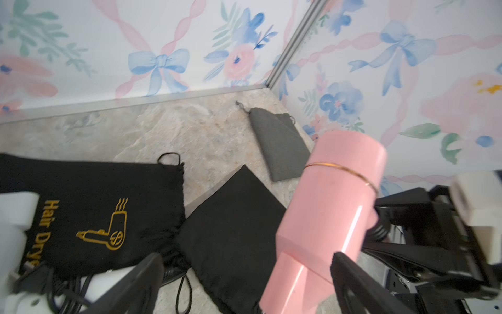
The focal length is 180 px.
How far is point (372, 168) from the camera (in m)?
0.138
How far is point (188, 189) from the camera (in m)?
0.363
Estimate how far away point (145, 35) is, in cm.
35.2
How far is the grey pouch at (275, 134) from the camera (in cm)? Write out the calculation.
Actual size: about 23.7 cm
Endpoints: (264, 109), (295, 177)
Apparent size = sqrt((295 - 264)^2 + (177 - 109)^2) = 75 px
Distance = focal length * actual size / apparent size = 180 * 23.7 / 75 = 56.9 cm
